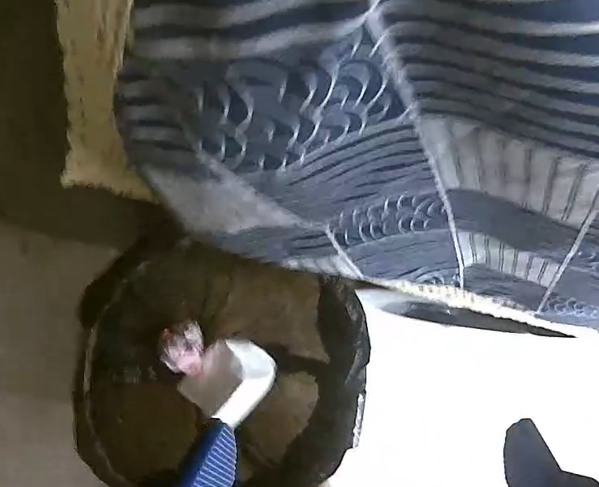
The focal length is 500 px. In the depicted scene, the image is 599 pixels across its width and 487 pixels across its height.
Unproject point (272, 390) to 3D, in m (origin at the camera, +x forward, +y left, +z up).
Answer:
(0.481, 0.028, -0.145)

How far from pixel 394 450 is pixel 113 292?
2.885 ft

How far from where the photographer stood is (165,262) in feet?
1.269

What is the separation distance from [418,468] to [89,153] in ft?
3.400

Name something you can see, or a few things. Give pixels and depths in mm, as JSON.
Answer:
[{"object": "crumpled wrapper", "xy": [180, 345], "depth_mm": 455}, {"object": "white paper cup", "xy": [241, 378], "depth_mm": 456}, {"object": "black liner", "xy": [127, 426], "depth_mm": 378}]

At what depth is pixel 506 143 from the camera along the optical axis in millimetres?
164

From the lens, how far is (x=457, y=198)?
25.2 cm

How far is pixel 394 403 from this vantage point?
104.3 cm

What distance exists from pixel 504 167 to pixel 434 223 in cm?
10.9

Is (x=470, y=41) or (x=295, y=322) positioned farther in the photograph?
(x=295, y=322)

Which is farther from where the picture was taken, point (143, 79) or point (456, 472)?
point (456, 472)

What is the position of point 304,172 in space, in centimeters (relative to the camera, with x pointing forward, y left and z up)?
(19.9, -0.2, 2.8)

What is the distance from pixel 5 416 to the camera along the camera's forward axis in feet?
2.421

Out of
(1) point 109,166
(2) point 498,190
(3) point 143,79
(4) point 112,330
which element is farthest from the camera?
(4) point 112,330

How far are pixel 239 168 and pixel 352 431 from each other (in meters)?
0.302

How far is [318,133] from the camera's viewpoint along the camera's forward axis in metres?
0.166

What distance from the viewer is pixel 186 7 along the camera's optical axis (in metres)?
0.105

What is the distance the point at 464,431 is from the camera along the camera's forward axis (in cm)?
110.8
